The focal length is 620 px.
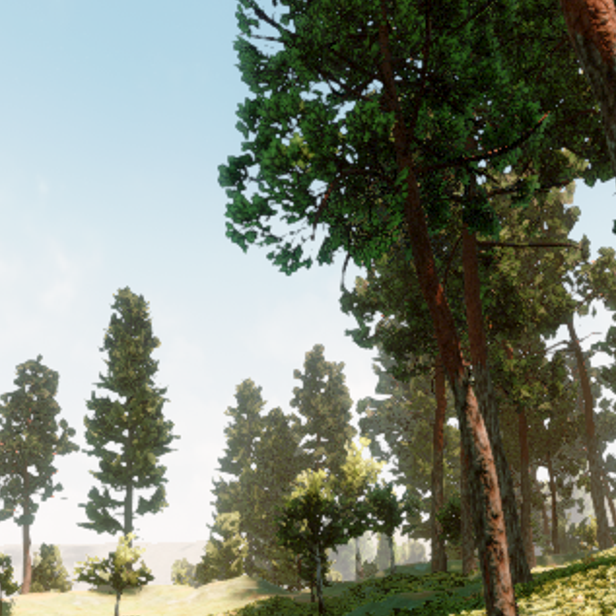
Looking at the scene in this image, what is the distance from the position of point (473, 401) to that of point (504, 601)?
4.10m

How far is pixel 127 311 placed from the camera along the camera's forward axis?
180 feet

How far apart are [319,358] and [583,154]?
42.6m

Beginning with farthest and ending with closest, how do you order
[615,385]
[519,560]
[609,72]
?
[615,385] → [519,560] → [609,72]

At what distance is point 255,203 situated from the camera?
41.7ft

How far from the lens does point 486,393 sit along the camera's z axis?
24.0m

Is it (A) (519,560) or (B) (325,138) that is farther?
(A) (519,560)

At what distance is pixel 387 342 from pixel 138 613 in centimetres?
2419

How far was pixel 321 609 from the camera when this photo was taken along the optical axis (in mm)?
29720

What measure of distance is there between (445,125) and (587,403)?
39.9m

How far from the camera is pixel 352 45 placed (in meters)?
20.9

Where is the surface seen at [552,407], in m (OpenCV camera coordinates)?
(22.10, 8.99, 53.13)

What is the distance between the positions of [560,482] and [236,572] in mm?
32350

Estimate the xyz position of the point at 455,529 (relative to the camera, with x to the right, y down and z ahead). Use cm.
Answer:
(875, 1310, 3418)

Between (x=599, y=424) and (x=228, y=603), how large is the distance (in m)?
45.5

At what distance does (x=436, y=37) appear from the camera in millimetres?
17503

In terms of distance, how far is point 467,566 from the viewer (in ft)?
97.3

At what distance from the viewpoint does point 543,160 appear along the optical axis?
29.9 m

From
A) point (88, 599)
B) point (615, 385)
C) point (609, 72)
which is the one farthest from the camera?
point (615, 385)

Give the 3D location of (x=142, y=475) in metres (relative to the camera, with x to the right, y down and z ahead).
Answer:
(-12.80, 13.46, 48.96)

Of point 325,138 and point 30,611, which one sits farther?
point 30,611

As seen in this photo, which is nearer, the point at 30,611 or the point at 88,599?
the point at 30,611

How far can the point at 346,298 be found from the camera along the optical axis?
45.5 meters
